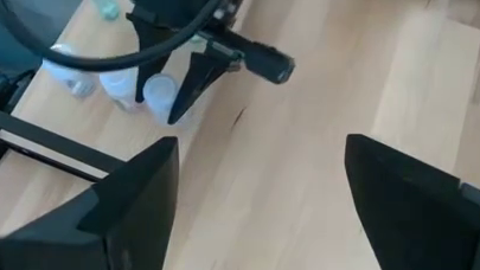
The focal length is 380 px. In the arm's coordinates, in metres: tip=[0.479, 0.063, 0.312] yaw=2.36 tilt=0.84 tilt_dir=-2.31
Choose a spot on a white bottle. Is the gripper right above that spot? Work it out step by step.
White bottle: pixel (120, 92)
Spot straight below the gripper: (258, 249)
Offset right in the picture ≈ -0.132 m
Offset up in the picture ≈ 0.133 m
Picture right, in the arm's axes = (cos(yaw), sin(yaw)) = (cos(2.36), sin(2.36)) = (-0.710, 0.704)
Picture up, in the arm's axes = (-sin(yaw), cos(yaw)) = (-0.704, -0.710)
Move = offset right * picture right + offset up * picture up = -0.132 * (-0.710, 0.704) + 0.133 * (-0.704, -0.710) = (0.000, -0.187) m
Target = tip + move = (0.479, 0.063) + (0.000, -0.187) = (0.479, -0.124) m
Length of the move = sqrt(0.000^2 + (-0.187)^2) = 0.187 m
Lined up (within 0.02 m)? 0.187 >= 0.02, so no
